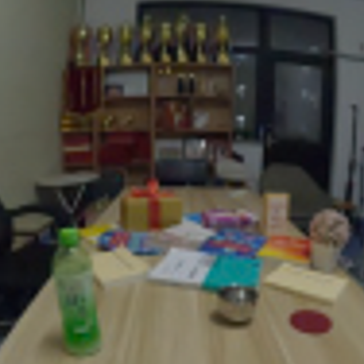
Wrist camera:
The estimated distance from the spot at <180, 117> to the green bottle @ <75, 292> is 10.7 feet.
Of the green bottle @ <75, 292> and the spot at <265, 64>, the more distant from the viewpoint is the spot at <265, 64>.
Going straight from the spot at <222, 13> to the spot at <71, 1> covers 5.7 feet.
